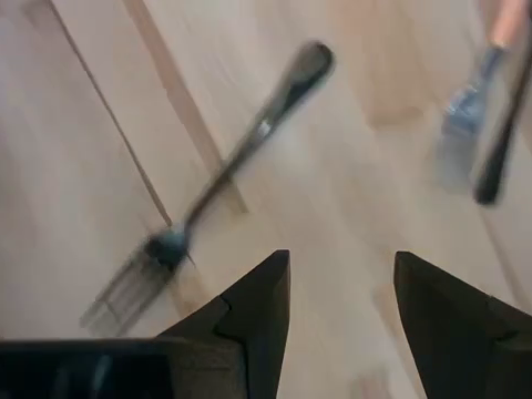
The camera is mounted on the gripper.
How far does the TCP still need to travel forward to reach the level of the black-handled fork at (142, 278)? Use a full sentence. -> Measured along the approach axis, the fingertips are short of the black-handled fork at (142, 278) by 8.9 cm.
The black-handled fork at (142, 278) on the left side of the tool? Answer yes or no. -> yes
